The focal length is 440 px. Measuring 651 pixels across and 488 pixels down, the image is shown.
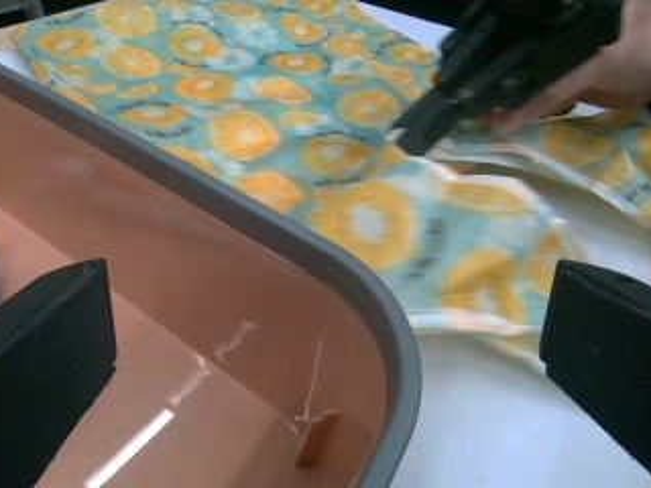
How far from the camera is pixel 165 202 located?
14.4 centimetres

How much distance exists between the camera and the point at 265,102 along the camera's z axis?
13.06 inches

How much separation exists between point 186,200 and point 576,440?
0.183 meters

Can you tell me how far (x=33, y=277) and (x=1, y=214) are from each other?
0.170ft

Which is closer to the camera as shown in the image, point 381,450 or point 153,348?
point 381,450

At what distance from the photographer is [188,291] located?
0.165 metres

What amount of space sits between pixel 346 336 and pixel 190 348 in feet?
0.299

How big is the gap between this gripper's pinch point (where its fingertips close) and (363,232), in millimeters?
136

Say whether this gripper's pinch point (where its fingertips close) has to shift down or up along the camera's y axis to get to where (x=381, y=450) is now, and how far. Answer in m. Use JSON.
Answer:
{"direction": "down", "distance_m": 0.033}

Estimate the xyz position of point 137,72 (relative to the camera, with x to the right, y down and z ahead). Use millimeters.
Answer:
(-155, -142, 351)

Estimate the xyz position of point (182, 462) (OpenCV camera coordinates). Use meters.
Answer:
(-0.052, 0.079, 0.155)

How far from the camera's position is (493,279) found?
0.236 m

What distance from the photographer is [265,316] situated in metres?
0.147

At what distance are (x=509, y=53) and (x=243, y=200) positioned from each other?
19.4 cm

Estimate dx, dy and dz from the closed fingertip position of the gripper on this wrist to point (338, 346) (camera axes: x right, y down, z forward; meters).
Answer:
(0.004, 0.022, 0.015)

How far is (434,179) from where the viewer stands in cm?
27.1

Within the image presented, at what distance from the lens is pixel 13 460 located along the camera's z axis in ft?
0.190

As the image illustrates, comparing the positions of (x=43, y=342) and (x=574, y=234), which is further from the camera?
(x=574, y=234)

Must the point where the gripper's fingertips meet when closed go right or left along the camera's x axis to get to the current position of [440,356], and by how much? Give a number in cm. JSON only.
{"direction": "right", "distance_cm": 5.2}

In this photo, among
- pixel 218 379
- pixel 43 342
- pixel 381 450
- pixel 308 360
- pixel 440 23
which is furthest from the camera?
pixel 440 23

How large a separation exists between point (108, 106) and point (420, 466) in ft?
0.977

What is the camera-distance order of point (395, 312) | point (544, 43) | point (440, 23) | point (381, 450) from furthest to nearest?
point (440, 23) > point (544, 43) > point (395, 312) > point (381, 450)

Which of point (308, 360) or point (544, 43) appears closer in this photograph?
point (308, 360)

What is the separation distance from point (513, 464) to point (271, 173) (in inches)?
7.74

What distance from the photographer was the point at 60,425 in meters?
0.068

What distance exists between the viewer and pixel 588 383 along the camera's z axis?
7.9 centimetres

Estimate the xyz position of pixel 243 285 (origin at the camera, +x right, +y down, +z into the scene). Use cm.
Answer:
(-2.8, 1.4, 14.5)
